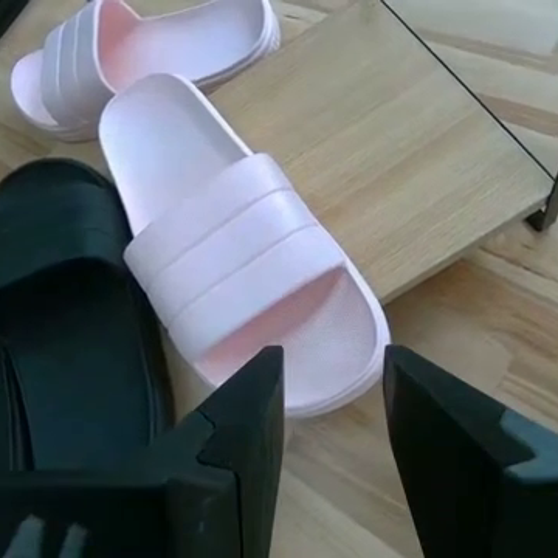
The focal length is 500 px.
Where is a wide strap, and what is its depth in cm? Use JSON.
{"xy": [239, 247], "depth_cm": 24.2}
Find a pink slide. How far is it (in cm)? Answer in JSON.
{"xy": [248, 278], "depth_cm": 23.9}
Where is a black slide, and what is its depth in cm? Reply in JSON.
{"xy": [5, 361], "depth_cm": 29.4}
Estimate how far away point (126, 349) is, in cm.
27.6
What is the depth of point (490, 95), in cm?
34.6
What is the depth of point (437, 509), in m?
0.077
